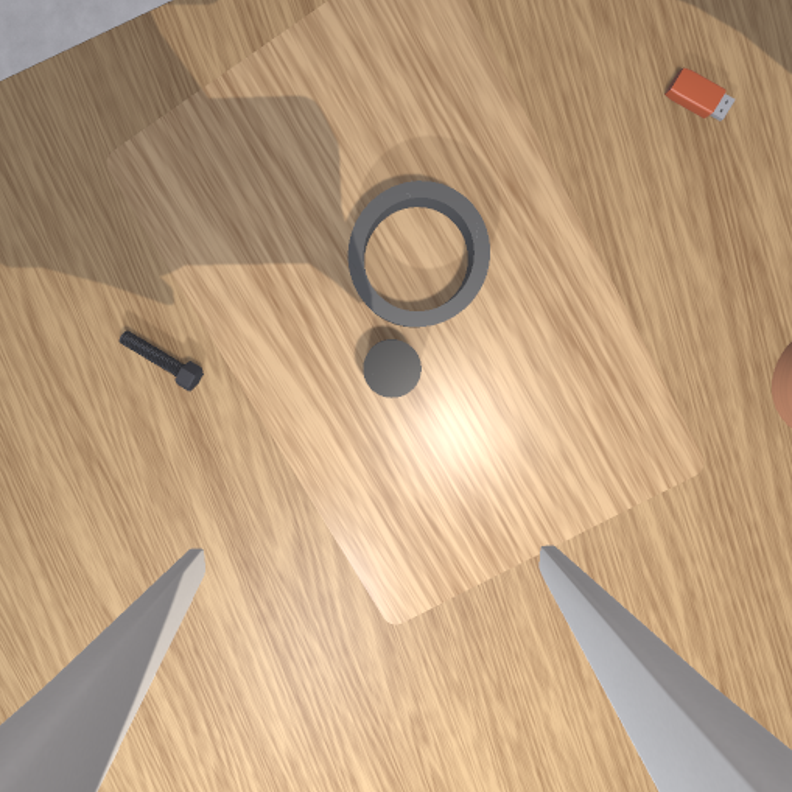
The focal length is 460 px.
How far must the jaws travel forward to reach the level of the bolt?
Answer: about 23.0 cm
Relative to the gripper's current aim, how far over and up or down is the plug?
Answer: right by 22.0 cm, then up by 20.0 cm
TCP to the roll of tape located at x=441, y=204, side/vertical/depth components?
Answer: right by 5.0 cm, then up by 13.1 cm, then forward by 22.7 cm
For the cap, give the up-or-down offset from the gripper's boresight in the wrist image.
Answer: up by 2.0 cm
Project the fingertip-to-cap vector onto the approach axis: how long is it?
Answer: about 20.8 cm
Needed: the hand-frame displacement taking the fingertips to pixel x=223, y=241.
Answer: left by 10.9 cm, then up by 10.9 cm, then forward by 24.9 cm
Do the fingers need to come up or go down in the wrist cam's view to aim at the bolt?
Answer: up
